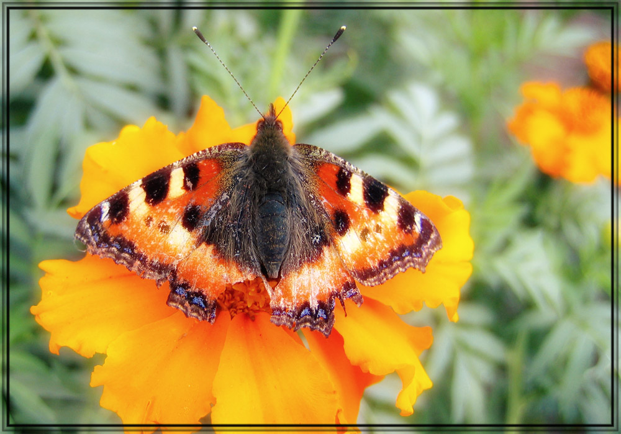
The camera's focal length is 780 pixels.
> Between the surface at (98,336) and the orange marigold flower at (242,329), what's the distance?
[a] 2 cm
[b] 3 cm
a
> How far away from the viewer does the orange marigold flower at (242,329) sit?
[a] 11 cm
[b] 16 cm
[c] 5 cm
[d] 8 cm
a
> What's the range from the camera to the butterfly at (261,228)?
[a] 6 cm
[b] 11 cm
b
> From the surface at (412,112), how far is the butterfly at (261,228)?
[a] 11 cm
[b] 6 cm
b
